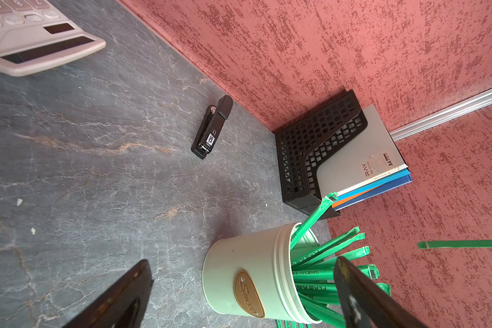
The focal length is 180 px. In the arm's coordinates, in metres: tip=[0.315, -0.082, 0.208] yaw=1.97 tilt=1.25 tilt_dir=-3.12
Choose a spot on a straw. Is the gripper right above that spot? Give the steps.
Straw: at (330, 197)
Spot straight below the gripper: (110, 285)
Gap right in the image ~ 0.163 m
Gap up in the image ~ 0.090 m
Image right, in the arm's axes = (cos(yaw), sin(yaw)) = (cos(1.97), sin(1.97)) = (-0.389, 0.921)
Image up, in the arm's axes = (-sin(yaw), cos(yaw)) = (-0.921, -0.389)
Move = gap right * image right + gap up * image up = 0.163 * (-0.389, 0.921) + 0.090 * (-0.921, -0.389) = (-0.146, 0.115) m
Target = tip + move = (0.315, -0.082) + (-0.146, 0.115) = (0.169, 0.033) m
Length of the move = sqrt((-0.146)**2 + 0.115**2) = 0.186 m
Lined up (within 0.02 m)? 0.186 >= 0.02, so no
